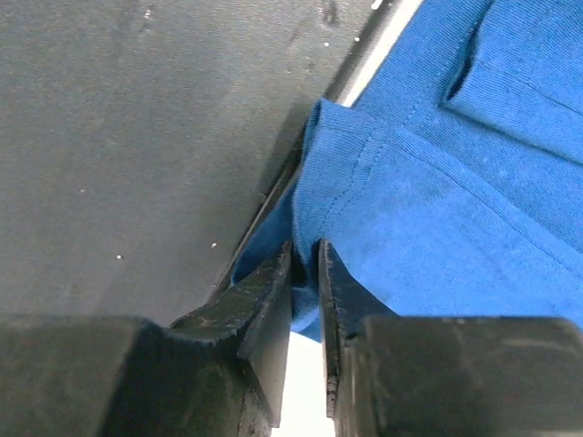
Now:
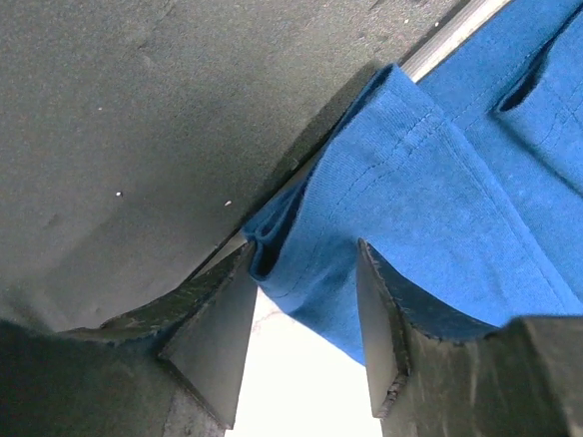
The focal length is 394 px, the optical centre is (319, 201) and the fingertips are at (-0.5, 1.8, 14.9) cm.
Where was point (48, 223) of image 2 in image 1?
[70, 293]
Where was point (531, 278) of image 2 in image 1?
[532, 258]
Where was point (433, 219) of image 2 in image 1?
[411, 219]
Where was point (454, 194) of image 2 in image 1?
[424, 191]
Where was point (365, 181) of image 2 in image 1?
[337, 209]
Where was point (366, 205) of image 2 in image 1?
[344, 224]
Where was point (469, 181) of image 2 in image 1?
[435, 175]
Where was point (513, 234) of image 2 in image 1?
[498, 217]
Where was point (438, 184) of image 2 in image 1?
[406, 184]
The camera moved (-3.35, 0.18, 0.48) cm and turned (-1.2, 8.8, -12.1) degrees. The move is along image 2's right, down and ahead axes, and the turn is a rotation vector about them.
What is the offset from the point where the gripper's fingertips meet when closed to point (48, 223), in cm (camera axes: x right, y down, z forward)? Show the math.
Match in image 1: (70, 293)
Lens distortion: small
With the camera's turn undone = (70, 293) rotated by (1.2, -8.8, 12.1) degrees = (-39, 228)
Parallax in x = -39 - 48 = -87 px
Pixels from centre = -39 - 319 = -358 px
Depth = (focal length * move right - pixels from centre * move ahead) / parallax = (394 * (-3.35) - (-358) * 0.48) / (-87) = (-1319.9 - (-171.84)) / (-87) = -1148.06 / (-87) = 13.2 cm
Right of the camera = (x - centre x) * depth / focal length = (48 - 319) * 13.2 / 394 = -9.1 cm
Down from the camera = (y - centre y) * depth / focal length = (223 - 201) * 13.2 / 394 = 0.7 cm
Offset = (right, down, depth) - fingertips = (-9.1, 0.7, 13.2) - (-0.5, 1.8, 14.9) = (-8.6, -1.1, -1.7) cm
Is that point where the fingertips would close? no
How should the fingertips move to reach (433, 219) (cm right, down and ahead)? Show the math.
Match in image 1: (411, 219)
Lens distortion: small
With the camera's turn undone = (411, 219) rotated by (1.2, -8.8, 12.1) degrees = (345, 223)
Parallax in x = 345 - 433 = -88 px
Pixels from centre = 345 - 319 = 26 px
Depth = (focal length * move right - pixels from centre * move ahead) / parallax = (394 * (-3.35) - 26 * 0.48) / (-88) = (-1319.9 - 12.48) / (-88) = -1332.38 / (-88) = 15.1 cm
Right of the camera = (x - centre x) * depth / focal length = (433 - 319) * 15.1 / 394 = 4.4 cm
Down from the camera = (y - centre y) * depth / focal length = (219 - 201) * 15.1 / 394 = 0.7 cm
Offset = (right, down, depth) - fingertips = (4.4, 0.7, 15.1) - (-0.5, 1.8, 14.9) = (4.9, -1.1, 0.2) cm
Is that point where the fingertips would close? maybe
